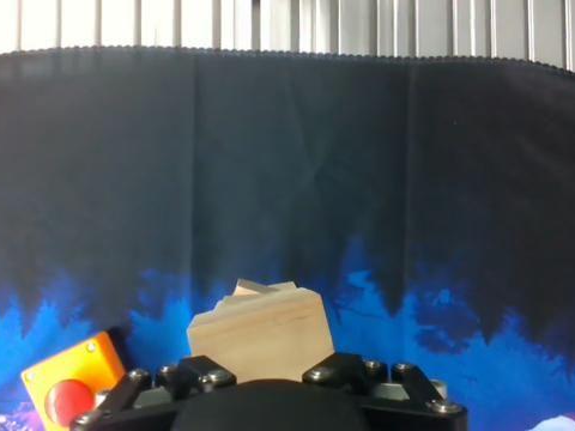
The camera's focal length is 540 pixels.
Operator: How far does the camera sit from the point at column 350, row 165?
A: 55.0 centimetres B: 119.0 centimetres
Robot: A
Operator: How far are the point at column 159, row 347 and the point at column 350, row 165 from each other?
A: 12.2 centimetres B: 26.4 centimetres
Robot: B
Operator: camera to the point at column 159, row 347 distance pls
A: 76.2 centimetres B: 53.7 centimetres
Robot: B
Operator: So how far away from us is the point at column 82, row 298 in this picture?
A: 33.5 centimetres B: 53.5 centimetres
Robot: B
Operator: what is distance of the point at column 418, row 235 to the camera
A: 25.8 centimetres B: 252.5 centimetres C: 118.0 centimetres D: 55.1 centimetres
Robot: D
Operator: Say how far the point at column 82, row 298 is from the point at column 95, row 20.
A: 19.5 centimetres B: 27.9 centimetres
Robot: B
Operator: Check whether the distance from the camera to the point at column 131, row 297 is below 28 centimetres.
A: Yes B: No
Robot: B
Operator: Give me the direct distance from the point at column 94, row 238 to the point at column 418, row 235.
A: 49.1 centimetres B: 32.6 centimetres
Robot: B
